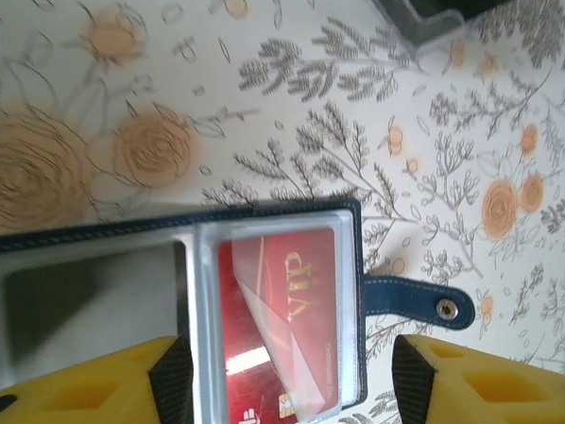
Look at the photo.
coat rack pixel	Not in view
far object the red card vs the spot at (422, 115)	The spot at (422, 115)
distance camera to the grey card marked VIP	Not visible
